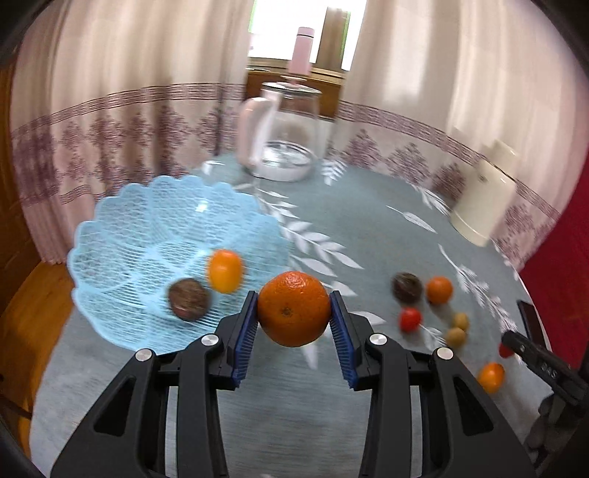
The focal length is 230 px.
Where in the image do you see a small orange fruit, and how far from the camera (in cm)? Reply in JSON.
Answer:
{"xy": [224, 271], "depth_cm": 19.9}

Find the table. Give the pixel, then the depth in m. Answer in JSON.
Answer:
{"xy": [368, 228], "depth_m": 0.358}

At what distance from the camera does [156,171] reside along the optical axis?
618 mm

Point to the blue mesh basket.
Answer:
(121, 235)

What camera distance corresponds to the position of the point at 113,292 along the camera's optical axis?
6.32 inches

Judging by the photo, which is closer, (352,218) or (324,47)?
(352,218)

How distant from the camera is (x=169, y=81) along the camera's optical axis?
462mm

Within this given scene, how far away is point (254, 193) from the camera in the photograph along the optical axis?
1.223ft

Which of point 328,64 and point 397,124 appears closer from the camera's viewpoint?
point 397,124

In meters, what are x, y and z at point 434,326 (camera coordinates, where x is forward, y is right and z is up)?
(0.227, 0.177, -0.106)

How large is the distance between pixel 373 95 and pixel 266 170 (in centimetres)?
36.9

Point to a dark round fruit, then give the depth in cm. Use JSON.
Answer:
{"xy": [189, 299], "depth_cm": 18.0}

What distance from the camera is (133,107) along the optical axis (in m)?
0.494

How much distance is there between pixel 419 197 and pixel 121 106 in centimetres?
90.7

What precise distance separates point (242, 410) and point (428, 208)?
1.801 feet

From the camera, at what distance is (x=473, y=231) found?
0.398 m

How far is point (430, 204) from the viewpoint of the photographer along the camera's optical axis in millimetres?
502

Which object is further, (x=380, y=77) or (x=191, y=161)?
(x=191, y=161)

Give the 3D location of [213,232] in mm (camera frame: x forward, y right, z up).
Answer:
(266, -97, 11)

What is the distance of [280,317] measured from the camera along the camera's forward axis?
0.101 meters

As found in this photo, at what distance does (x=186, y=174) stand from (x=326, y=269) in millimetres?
562
